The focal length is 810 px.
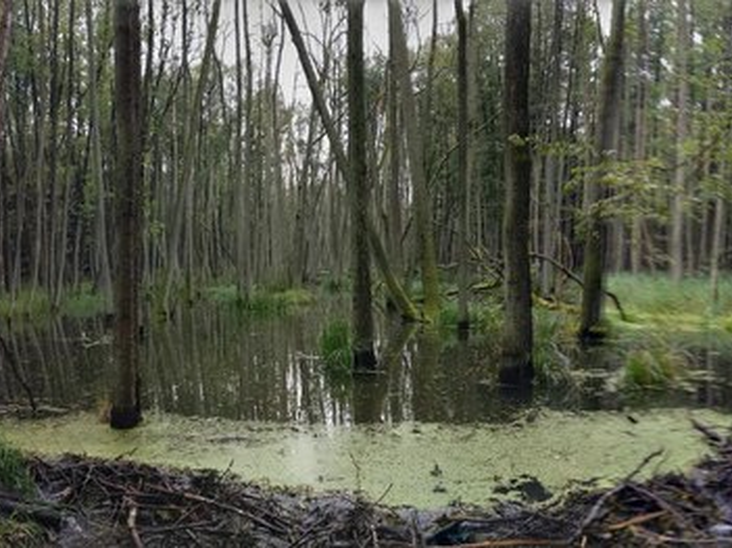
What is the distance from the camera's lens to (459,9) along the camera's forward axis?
1142 centimetres

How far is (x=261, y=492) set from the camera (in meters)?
4.96

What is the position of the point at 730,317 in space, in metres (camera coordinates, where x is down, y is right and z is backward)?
(0.78, 6.47, -14.00)

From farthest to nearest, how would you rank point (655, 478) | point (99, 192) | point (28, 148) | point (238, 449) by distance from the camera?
point (28, 148) → point (99, 192) → point (238, 449) → point (655, 478)

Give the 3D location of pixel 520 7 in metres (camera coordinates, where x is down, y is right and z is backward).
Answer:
(-2.49, 1.44, -7.45)

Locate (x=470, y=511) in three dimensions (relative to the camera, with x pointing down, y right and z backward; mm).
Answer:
(1342, 591, -4525)

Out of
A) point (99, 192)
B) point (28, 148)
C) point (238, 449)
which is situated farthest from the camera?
point (28, 148)

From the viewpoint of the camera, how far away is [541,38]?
15779 millimetres

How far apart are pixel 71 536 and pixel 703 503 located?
3.41 m

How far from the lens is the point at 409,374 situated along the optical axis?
9096 mm

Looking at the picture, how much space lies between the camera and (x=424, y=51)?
81.0 feet

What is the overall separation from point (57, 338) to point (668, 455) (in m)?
10.6

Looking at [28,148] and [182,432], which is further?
[28,148]

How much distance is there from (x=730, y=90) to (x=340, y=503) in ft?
16.9

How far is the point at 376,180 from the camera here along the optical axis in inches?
687

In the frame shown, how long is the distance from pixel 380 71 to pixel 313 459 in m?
21.0

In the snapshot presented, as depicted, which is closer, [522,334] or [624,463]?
[624,463]

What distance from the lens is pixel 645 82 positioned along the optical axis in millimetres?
22303

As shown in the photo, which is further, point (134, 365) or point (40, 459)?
point (134, 365)

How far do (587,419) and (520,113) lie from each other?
298 centimetres

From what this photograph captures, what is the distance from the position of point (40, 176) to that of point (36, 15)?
454 centimetres

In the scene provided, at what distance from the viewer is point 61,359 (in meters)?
10.8

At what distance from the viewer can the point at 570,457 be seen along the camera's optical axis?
5.60 metres
